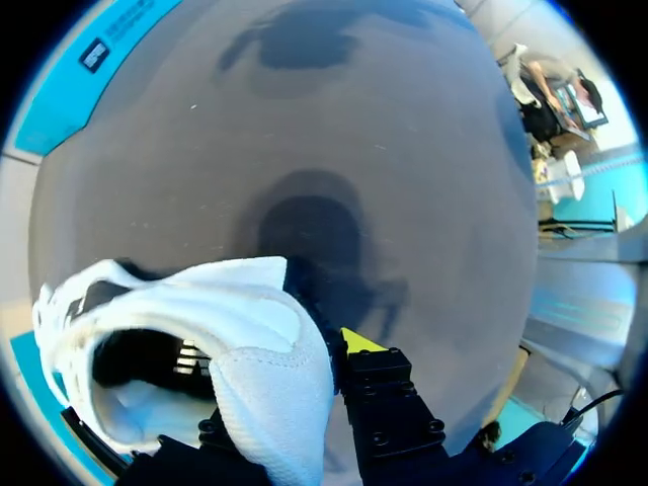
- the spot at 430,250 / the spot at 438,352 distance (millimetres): 95
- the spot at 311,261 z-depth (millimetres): 146
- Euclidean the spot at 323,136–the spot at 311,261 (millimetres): 94
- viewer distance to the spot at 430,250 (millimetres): 153
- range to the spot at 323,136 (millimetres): 145
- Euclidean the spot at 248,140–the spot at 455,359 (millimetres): 266
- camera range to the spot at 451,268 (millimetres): 155
